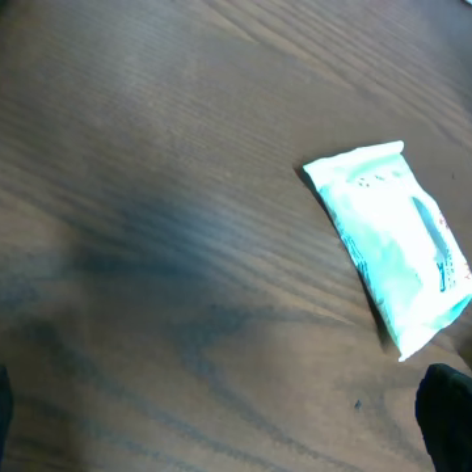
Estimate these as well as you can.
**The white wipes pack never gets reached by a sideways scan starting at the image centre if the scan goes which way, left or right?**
Left.

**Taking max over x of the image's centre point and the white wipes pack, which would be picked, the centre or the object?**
The object.

